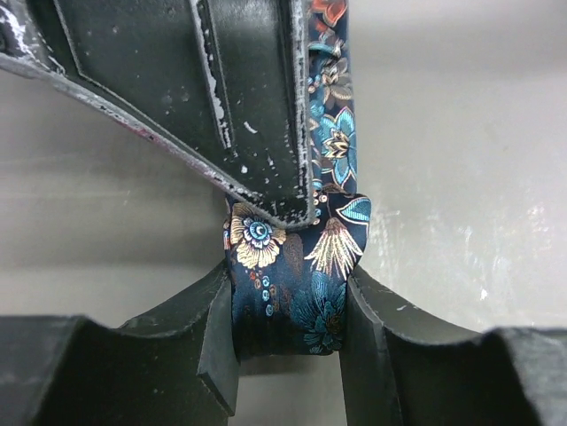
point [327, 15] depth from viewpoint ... 5.6 in
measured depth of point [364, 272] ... 4.5 in
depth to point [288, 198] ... 4.1 in
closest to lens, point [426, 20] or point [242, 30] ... point [242, 30]
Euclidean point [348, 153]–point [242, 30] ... 2.3 in
